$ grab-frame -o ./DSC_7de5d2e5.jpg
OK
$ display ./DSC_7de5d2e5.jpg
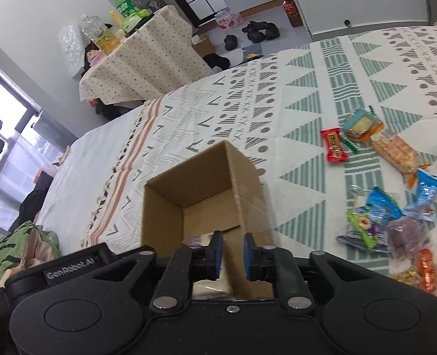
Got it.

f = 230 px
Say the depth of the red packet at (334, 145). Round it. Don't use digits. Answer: Thirty-one centimetres.
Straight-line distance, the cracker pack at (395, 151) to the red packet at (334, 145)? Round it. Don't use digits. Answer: Ten centimetres.
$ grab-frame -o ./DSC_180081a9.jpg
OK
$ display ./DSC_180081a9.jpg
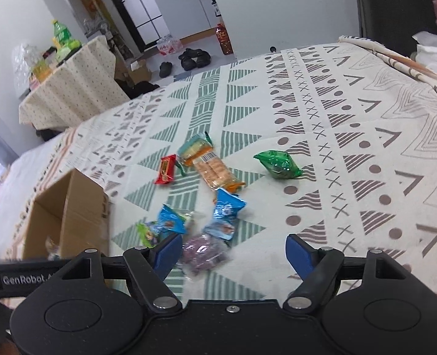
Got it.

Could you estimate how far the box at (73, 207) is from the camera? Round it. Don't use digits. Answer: Twenty-nine centimetres.
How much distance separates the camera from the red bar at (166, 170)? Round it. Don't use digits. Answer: Thirty-eight centimetres.
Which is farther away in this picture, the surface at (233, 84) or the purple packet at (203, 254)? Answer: The surface at (233, 84).
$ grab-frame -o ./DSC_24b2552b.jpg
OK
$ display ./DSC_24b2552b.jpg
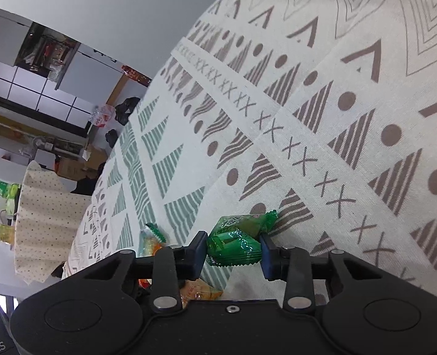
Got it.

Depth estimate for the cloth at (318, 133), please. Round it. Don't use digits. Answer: Seventeen centimetres.
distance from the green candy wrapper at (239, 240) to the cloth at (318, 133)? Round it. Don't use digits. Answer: Eleven centimetres.
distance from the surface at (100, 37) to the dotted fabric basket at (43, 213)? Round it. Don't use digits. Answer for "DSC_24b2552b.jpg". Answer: One hundred one centimetres.
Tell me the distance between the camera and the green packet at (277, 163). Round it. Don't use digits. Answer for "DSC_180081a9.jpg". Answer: Twenty-eight centimetres.
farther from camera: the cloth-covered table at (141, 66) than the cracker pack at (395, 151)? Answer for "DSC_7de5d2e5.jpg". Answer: Yes.
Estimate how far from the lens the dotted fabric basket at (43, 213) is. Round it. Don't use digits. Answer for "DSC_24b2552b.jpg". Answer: Seventy-five centimetres.
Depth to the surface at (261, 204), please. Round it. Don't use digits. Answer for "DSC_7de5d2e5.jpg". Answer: Twenty-eight centimetres.
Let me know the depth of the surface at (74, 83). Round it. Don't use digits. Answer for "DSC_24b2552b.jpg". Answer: Two hundred four centimetres.
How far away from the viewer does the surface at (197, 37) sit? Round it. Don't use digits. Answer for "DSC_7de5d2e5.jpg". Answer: One hundred ninety-two centimetres.
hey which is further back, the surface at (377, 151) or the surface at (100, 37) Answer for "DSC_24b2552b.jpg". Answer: The surface at (100, 37).
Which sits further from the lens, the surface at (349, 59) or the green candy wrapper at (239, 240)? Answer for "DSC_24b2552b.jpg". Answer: The surface at (349, 59).
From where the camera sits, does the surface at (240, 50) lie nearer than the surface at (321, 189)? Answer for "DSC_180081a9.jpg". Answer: No.
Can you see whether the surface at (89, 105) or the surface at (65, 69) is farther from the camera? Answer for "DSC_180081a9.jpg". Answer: The surface at (89, 105).
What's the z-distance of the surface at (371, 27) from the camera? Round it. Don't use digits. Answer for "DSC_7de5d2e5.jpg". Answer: Ninety-nine centimetres.
